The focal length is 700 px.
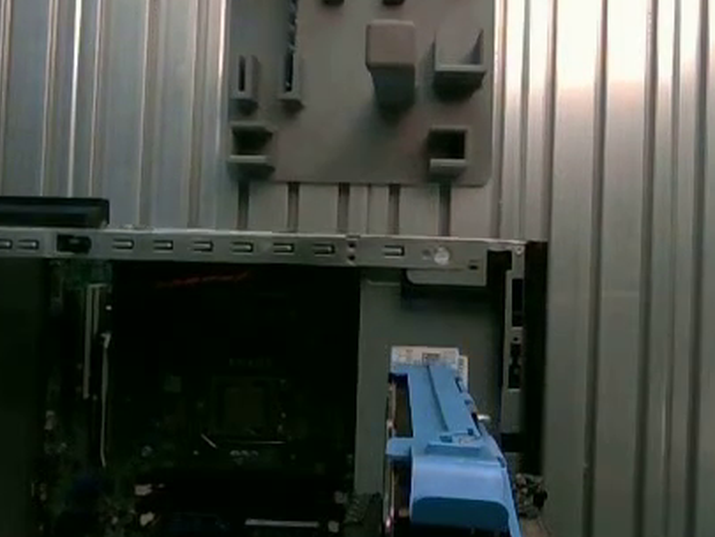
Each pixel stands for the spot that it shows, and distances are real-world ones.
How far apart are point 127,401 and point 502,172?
0.335 metres

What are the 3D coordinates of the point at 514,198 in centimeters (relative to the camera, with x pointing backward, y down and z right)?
(-53.8, -5.5, 12.3)

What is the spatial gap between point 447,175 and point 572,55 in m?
0.139

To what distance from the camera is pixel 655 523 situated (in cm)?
53.7

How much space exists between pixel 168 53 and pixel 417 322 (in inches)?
12.57

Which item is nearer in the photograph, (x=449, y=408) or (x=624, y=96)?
(x=449, y=408)

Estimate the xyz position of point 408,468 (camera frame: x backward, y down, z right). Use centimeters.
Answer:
(-14.3, 4.0, 1.1)

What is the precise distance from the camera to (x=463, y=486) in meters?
0.126

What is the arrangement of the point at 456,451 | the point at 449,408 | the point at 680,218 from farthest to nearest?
1. the point at 680,218
2. the point at 449,408
3. the point at 456,451

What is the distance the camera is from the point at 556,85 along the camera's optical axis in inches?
21.03

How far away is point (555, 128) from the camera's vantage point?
21.06 inches

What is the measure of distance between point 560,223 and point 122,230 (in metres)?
0.322

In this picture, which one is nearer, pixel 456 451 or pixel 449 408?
pixel 456 451

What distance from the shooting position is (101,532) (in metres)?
0.551

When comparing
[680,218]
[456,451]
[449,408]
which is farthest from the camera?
[680,218]

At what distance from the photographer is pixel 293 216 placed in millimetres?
551

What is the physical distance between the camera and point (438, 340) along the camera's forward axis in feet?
1.281

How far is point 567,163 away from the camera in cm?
53.5

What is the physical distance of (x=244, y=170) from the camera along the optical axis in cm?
53.2

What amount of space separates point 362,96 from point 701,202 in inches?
10.91

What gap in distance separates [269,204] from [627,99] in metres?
0.293

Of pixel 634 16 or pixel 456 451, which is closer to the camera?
pixel 456 451

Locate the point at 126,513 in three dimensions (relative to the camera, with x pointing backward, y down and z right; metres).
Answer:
(-0.549, 0.185, -0.175)
